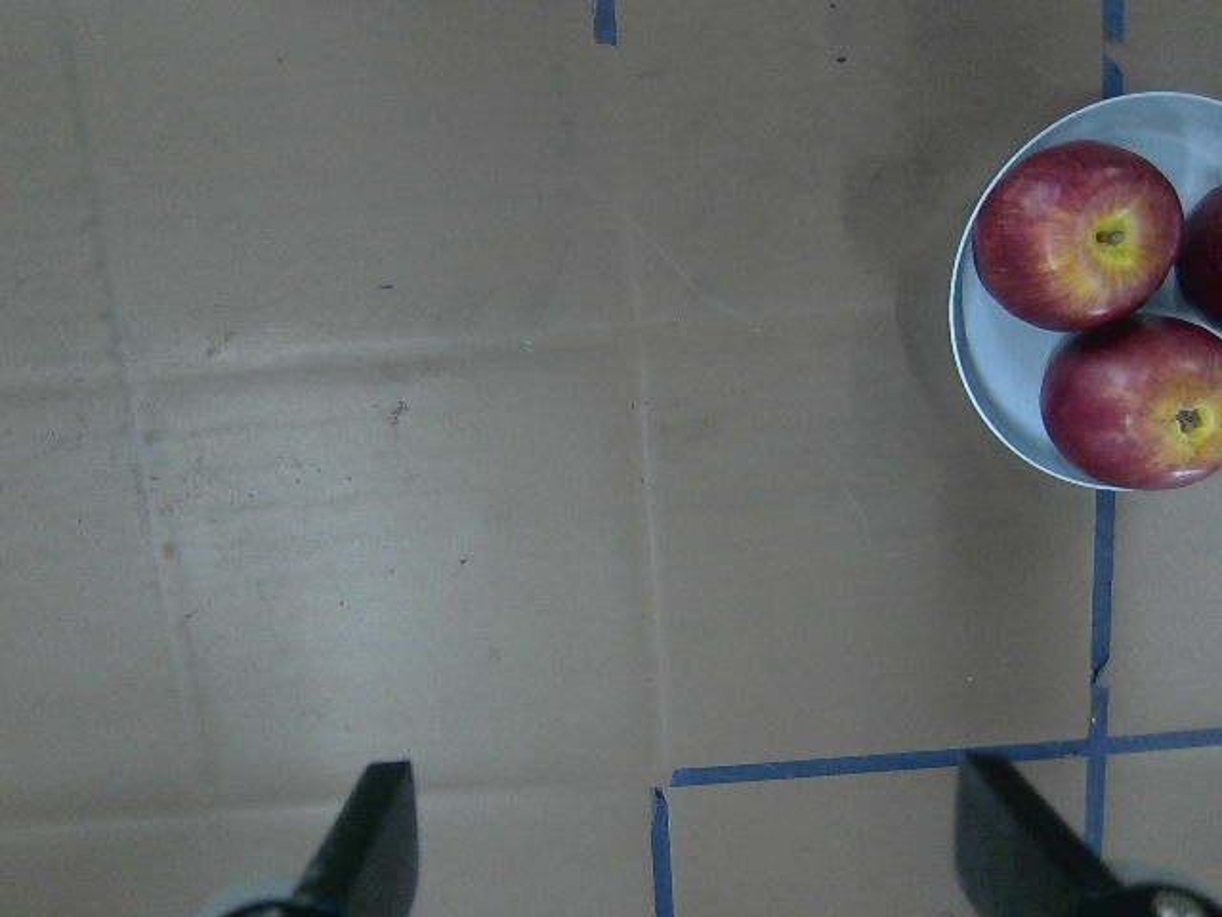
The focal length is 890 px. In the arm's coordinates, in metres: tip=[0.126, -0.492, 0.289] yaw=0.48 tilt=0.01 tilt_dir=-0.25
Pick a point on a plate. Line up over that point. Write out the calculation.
Plate: at (1173, 128)
Where the gripper would land: (637, 511)
Error right in the picture: about 0.250 m
Error up in the picture: about 0.174 m
Picture right, in the arm's axes = (cos(yaw), sin(yaw)) = (cos(0.48), sin(0.48)) = (0.887, 0.462)
Picture up, in the arm's axes = (-sin(yaw), cos(yaw)) = (-0.462, 0.887)
Move = error right * picture right + error up * picture up = 0.250 * (0.887, 0.462) + 0.174 * (-0.462, 0.887) = (0.141, 0.270) m
New position = tip + move = (0.126, -0.492) + (0.141, 0.270) = (0.267, -0.222) m
Distance to move = sqrt(0.141^2 + 0.270^2) = 0.305 m
Lined up to begin with (within 0.02 m)? 0.305 >= 0.02, so no
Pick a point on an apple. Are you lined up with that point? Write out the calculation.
Apple: at (1075, 234)
Where the gripper would land: (637, 511)
Error right in the picture: about 0.177 m
Error up in the picture: about 0.121 m
Picture right, in the arm's axes = (cos(yaw), sin(yaw)) = (cos(0.48), sin(0.48)) = (0.887, 0.462)
Picture up, in the arm's axes = (-sin(yaw), cos(yaw)) = (-0.462, 0.887)
Move = error right * picture right + error up * picture up = 0.177 * (0.887, 0.462) + 0.121 * (-0.462, 0.887) = (0.101, 0.189) m
New position = tip + move = (0.126, -0.492) + (0.101, 0.189) = (0.227, -0.303) m
Distance to move = sqrt(0.101^2 + 0.189^2) = 0.214 m
Lined up (within 0.02 m)? 0.214 >= 0.02, so no
